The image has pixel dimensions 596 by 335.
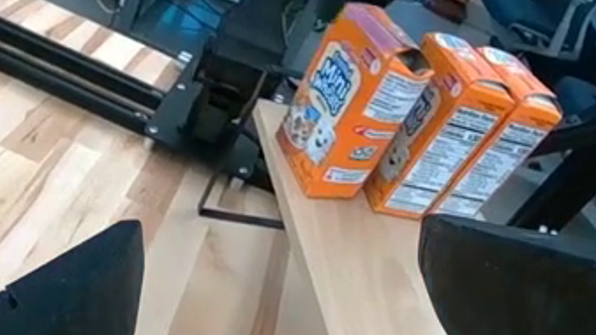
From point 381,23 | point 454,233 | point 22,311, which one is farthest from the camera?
point 381,23

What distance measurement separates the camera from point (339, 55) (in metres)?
0.402

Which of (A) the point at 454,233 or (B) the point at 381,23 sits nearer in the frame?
(A) the point at 454,233

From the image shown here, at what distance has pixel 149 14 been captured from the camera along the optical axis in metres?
2.159

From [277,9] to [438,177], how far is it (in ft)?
0.817

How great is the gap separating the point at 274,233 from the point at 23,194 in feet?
0.823

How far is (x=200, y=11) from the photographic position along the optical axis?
2386 mm

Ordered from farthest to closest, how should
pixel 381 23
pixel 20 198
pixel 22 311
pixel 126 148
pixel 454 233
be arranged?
pixel 126 148 → pixel 20 198 → pixel 381 23 → pixel 454 233 → pixel 22 311

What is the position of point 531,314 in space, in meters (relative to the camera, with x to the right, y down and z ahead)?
(0.029, 0.019, 0.078)

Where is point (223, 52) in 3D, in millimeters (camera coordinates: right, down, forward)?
(-77, -117, 567)

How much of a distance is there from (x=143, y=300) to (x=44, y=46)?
348mm

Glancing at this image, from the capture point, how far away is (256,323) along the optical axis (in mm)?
504

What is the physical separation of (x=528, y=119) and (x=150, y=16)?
1.973 metres

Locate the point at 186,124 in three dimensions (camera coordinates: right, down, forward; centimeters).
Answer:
(-12.4, -4.8, 61.8)

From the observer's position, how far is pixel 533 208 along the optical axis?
625 millimetres

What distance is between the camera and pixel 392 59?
36.9 centimetres

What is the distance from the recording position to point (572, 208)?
0.609m

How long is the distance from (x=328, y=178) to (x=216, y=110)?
22.0 centimetres

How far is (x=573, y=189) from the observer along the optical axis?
0.598 meters

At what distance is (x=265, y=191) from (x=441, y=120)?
0.919 ft

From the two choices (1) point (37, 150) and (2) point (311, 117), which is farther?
(1) point (37, 150)

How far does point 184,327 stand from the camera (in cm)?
46.6

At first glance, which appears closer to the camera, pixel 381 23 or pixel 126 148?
pixel 381 23
